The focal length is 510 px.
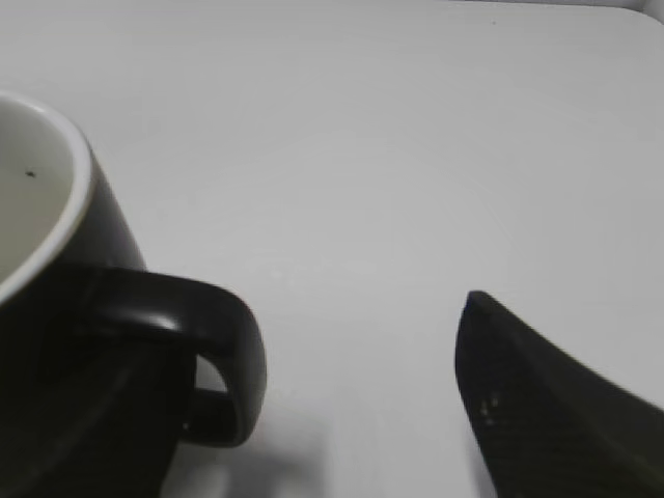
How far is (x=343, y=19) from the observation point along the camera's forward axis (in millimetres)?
344

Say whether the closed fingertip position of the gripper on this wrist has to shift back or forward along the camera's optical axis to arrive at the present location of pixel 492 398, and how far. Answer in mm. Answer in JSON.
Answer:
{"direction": "back", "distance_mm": 19}

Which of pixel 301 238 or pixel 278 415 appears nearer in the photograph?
pixel 278 415

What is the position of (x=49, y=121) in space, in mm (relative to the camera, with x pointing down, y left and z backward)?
(-23, 60, -109)

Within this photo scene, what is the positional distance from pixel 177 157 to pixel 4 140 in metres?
0.11

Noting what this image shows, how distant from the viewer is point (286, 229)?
0.683 ft

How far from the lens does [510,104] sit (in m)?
0.29

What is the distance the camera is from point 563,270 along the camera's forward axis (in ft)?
0.67

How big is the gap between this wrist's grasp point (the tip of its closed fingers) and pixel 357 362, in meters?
0.05

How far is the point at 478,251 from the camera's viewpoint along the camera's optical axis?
208mm

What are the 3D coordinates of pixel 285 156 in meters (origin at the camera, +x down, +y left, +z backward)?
(-0.035, 0.023, -0.241)

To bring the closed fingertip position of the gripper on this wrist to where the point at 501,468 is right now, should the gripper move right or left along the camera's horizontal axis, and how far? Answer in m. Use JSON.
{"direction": "right", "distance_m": 0.034}

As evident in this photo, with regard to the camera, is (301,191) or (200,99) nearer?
(301,191)

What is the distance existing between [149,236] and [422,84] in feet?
0.58

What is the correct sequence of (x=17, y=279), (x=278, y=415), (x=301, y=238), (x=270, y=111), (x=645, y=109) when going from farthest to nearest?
(x=645, y=109) → (x=270, y=111) → (x=301, y=238) → (x=278, y=415) → (x=17, y=279)

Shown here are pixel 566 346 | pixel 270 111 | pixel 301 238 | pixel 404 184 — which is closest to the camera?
pixel 566 346

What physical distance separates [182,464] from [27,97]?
103 mm

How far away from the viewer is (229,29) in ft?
1.05

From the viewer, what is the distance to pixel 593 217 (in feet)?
0.75

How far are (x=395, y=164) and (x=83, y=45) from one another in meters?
0.20

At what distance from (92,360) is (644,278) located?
0.20 meters

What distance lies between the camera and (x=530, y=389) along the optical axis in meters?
0.09

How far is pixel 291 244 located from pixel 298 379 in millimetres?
58

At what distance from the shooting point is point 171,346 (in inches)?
3.65

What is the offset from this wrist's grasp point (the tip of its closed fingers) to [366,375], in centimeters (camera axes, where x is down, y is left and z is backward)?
(2.2, -1.2, -4.5)

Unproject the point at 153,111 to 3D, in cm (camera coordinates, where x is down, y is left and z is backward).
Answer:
(-5.9, 9.1, -25.6)

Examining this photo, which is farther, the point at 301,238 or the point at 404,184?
the point at 404,184
